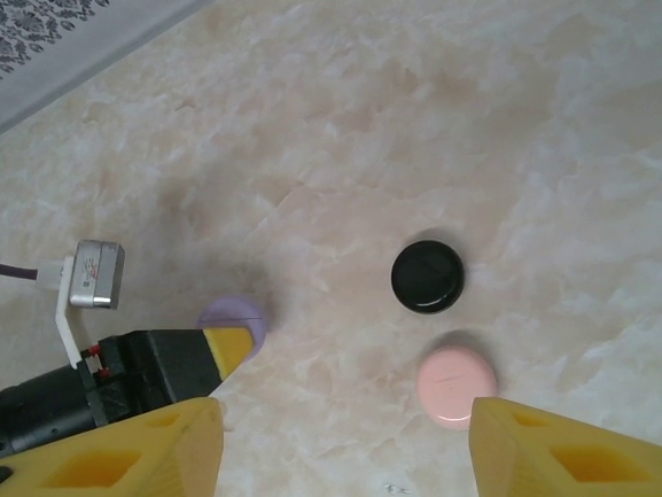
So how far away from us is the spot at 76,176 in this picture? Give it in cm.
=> 53.6 cm, roughly.
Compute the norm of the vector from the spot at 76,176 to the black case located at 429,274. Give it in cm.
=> It comes to 45.1 cm.
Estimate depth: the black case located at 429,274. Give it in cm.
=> It's about 29.1 cm away.
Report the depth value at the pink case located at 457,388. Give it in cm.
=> About 26.6 cm.
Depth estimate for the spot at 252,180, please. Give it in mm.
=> It's about 406 mm away.
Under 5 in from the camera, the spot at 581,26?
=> nope
